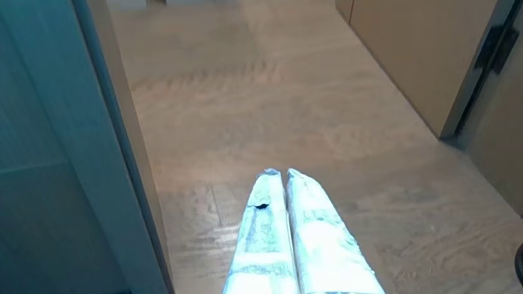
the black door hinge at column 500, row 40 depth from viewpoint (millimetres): 916
